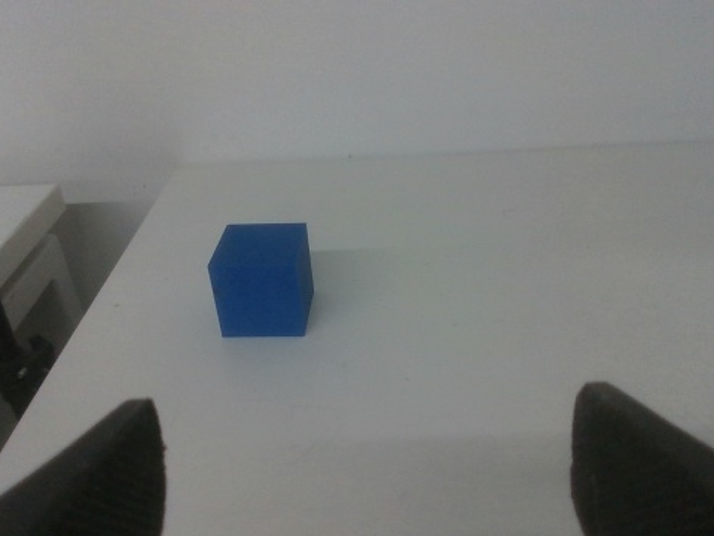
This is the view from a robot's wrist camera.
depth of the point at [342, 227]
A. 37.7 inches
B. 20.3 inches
B
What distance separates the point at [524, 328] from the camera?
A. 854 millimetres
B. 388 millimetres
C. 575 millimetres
B
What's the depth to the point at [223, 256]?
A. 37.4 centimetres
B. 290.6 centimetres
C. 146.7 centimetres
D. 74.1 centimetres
A
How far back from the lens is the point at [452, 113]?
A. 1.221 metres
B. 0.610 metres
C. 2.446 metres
B
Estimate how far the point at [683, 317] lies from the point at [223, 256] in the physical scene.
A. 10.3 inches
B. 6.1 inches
A
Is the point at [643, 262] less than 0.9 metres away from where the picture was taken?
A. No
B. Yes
B
